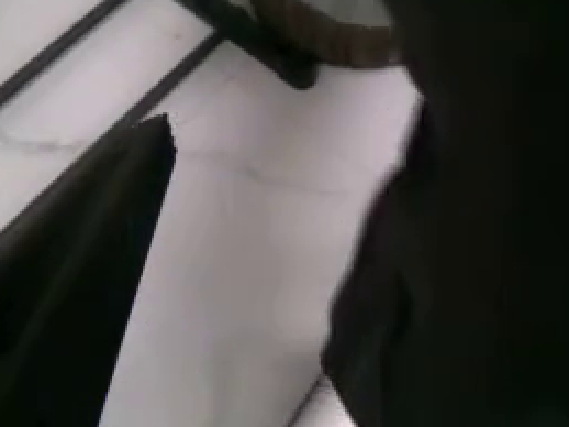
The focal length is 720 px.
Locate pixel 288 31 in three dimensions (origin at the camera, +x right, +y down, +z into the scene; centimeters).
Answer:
(0.8, -23.4, 91.6)

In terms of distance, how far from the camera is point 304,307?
86.1 centimetres

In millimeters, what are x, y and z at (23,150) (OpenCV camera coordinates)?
(-316, -79, 924)

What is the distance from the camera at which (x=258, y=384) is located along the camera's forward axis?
0.825 meters

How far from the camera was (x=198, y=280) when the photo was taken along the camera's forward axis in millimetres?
871

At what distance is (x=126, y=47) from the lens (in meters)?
0.981

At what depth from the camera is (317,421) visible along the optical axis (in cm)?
56.4

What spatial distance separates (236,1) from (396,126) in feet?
0.944

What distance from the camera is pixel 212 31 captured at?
39.05 inches

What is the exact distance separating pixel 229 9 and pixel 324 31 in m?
0.162

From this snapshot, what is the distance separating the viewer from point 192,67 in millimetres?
971

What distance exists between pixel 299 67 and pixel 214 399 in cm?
42.8

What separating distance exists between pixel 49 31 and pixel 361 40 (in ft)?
1.378

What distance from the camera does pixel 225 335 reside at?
2.777ft

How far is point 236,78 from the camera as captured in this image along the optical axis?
96.7 centimetres

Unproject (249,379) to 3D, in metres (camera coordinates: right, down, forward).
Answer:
(-0.035, 0.184, 0.828)
